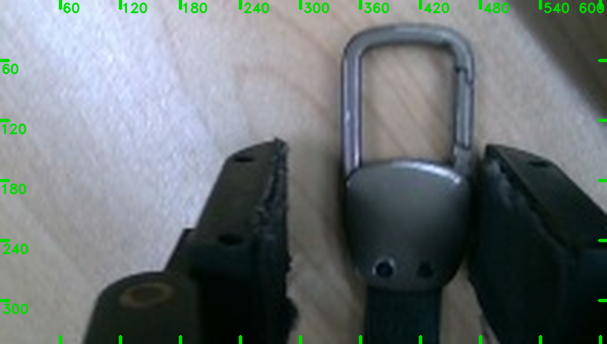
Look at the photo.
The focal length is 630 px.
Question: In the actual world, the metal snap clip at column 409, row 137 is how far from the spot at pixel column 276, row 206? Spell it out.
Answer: Three centimetres.

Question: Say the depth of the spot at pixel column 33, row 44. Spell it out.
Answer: Eleven centimetres.

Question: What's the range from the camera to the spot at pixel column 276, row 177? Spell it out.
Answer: Nine centimetres.

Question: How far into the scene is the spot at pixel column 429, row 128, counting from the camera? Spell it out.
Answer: Eleven centimetres.

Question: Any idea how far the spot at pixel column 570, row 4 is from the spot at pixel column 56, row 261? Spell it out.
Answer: Ten centimetres.

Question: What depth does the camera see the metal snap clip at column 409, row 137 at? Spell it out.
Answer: Eleven centimetres.

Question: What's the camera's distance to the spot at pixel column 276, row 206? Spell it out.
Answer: Eight centimetres.

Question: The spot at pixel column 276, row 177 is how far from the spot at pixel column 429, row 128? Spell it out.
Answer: Three centimetres.

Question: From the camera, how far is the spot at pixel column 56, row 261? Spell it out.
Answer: Twelve centimetres.

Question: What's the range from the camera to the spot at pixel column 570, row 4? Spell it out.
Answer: Ten centimetres.

